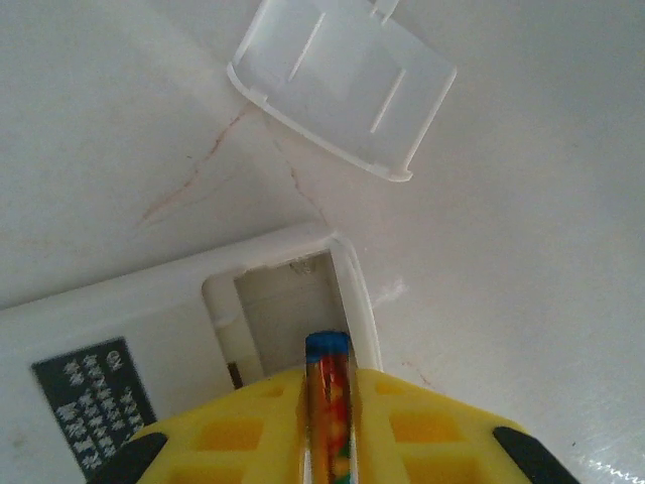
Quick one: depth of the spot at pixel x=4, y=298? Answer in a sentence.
Looking through the camera, the spot at pixel x=4, y=298 is about 3.4 in away.
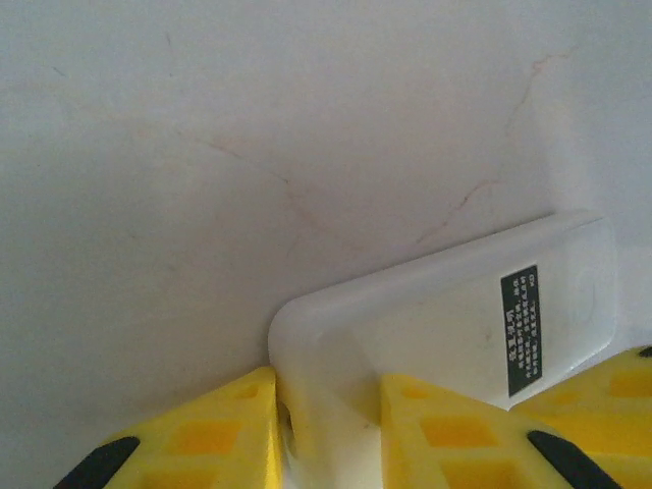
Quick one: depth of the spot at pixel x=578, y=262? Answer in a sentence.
Looking through the camera, the spot at pixel x=578, y=262 is about 5.3 in away.
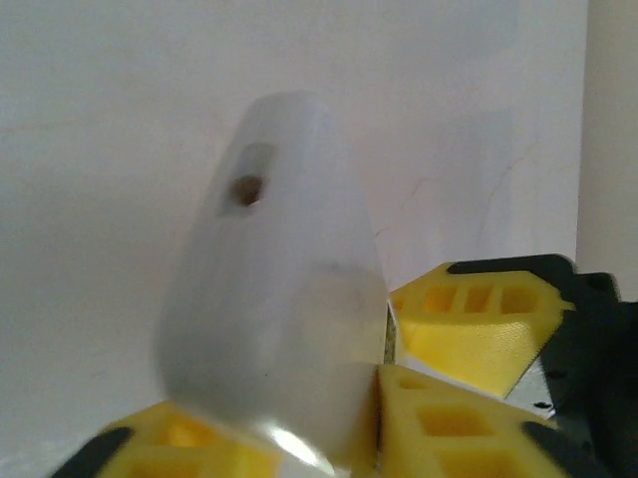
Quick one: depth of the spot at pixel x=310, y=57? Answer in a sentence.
Looking through the camera, the spot at pixel x=310, y=57 is about 8.0 in away.
